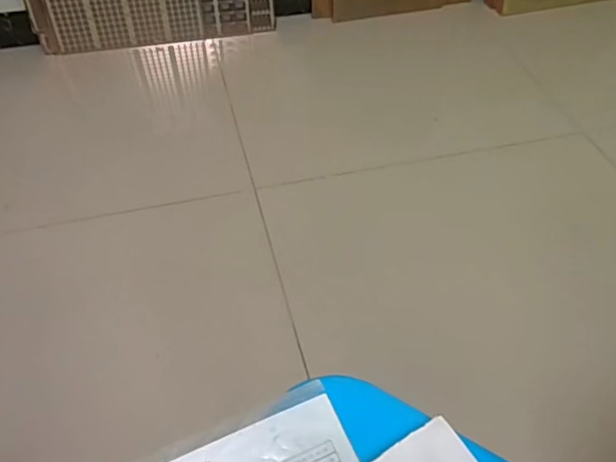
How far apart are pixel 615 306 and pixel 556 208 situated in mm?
216

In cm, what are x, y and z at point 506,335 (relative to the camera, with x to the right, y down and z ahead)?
(40.5, 21.4, 107.6)

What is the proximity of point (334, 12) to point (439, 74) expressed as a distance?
356 millimetres

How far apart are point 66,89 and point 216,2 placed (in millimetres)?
470

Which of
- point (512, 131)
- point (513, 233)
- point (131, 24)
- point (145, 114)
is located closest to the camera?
point (513, 233)

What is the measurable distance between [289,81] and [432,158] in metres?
0.420

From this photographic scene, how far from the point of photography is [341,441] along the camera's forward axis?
35.0 cm

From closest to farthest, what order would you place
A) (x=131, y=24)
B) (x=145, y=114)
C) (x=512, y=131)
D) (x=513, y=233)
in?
(x=513, y=233) < (x=512, y=131) < (x=131, y=24) < (x=145, y=114)

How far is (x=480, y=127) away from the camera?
4.057 feet

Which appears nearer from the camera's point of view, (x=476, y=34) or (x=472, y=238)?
(x=472, y=238)

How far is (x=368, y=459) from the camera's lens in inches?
13.59

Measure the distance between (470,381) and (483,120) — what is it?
595 millimetres

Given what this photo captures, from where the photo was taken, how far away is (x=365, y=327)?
1.130 metres

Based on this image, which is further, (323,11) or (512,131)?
(323,11)

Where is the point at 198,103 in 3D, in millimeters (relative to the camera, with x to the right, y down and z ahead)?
(-334, -391, 1641)

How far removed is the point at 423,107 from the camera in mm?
1281

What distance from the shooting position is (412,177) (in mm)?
1175

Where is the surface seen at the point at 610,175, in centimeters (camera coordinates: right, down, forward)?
(59.3, -10.7, 103.8)

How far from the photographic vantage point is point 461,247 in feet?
3.676

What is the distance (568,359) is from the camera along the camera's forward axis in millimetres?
995

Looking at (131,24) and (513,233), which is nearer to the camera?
(513,233)

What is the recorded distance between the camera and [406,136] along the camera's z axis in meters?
1.241

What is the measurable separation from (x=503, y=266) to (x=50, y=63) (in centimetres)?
123.8
